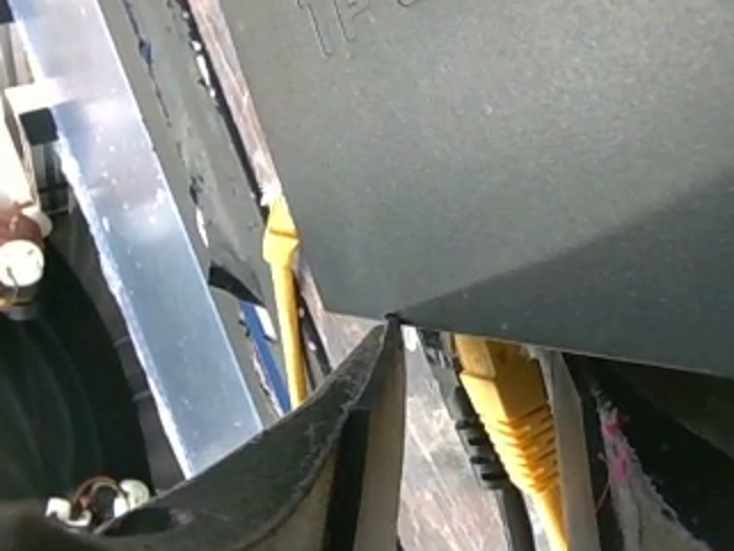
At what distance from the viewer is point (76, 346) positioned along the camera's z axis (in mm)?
968

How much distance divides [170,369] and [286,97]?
51.4 centimetres

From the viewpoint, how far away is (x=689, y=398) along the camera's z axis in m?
0.12

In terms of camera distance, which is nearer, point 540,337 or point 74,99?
point 540,337

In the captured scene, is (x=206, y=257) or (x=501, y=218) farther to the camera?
(x=206, y=257)

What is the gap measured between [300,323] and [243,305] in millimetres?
62

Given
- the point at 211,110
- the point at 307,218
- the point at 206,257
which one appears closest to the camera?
the point at 307,218

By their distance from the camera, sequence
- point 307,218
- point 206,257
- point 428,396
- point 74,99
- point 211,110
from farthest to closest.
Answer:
point 74,99, point 206,257, point 211,110, point 428,396, point 307,218

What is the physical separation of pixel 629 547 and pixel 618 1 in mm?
47

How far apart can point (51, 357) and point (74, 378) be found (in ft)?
0.10

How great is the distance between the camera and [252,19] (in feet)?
0.54

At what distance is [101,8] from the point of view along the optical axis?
16.19 inches

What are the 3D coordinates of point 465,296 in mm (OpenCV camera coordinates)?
(14, 3, 122)

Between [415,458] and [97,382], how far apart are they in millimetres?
781

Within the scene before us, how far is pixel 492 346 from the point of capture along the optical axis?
142 mm

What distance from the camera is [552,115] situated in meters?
0.09

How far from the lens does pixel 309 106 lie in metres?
0.15

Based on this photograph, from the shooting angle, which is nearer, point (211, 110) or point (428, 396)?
point (428, 396)

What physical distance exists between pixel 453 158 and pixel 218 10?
0.18 metres

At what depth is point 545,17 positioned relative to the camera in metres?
0.08

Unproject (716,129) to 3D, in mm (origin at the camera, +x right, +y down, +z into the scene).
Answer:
(28, -12, 68)

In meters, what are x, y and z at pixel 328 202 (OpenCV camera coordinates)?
(-0.006, -0.013, 0.161)

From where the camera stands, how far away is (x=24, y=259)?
86.6 cm
